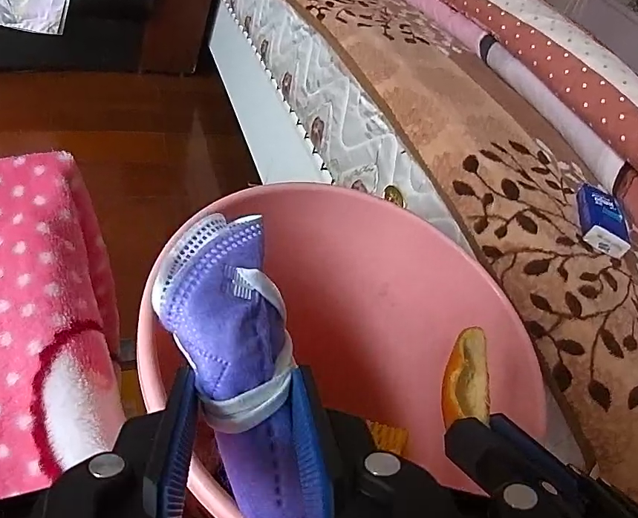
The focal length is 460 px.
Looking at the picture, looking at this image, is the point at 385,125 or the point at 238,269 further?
the point at 385,125

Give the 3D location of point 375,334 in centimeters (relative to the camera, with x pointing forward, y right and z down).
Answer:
(34.2, 4.3, 5.6)

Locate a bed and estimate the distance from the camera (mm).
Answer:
(511, 179), 484 mm

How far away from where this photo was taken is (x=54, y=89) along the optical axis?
46.53 inches

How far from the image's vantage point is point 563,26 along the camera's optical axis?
24.23 inches

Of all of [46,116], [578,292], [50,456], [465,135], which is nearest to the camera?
[50,456]

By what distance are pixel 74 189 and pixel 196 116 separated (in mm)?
1143

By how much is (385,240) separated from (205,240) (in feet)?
0.756

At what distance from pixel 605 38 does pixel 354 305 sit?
10.456 feet

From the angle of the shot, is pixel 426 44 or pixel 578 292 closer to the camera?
pixel 578 292

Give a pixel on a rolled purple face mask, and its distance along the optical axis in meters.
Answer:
(221,297), 0.105 meters

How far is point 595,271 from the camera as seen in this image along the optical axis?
415 millimetres

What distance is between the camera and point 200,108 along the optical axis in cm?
135.1

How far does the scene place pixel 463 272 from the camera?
31.3 cm

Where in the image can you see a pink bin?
(392, 268)

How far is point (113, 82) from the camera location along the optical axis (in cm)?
130.1

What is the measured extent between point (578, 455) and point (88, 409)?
375 millimetres

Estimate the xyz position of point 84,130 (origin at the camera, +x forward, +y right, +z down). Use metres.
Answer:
(1.115, -0.640, -0.363)

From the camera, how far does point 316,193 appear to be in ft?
0.984

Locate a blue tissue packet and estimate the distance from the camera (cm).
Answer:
(604, 220), 43.1 cm

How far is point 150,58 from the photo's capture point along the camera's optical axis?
4.279 ft
